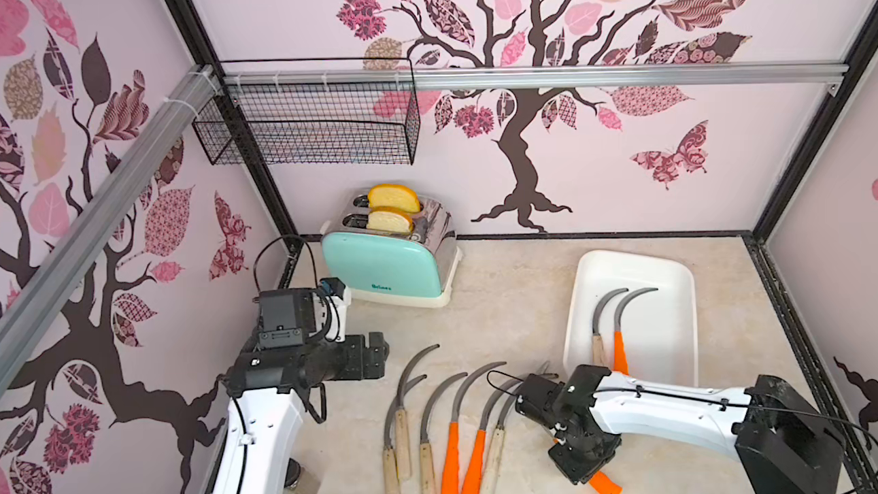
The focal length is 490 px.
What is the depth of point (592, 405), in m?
0.596
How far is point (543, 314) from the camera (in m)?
1.088
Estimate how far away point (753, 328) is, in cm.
107.1
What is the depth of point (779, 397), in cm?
48.3
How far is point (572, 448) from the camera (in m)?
0.718
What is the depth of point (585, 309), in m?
1.100
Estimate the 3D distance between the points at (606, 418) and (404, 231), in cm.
58.4
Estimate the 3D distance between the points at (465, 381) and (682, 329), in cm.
47.6
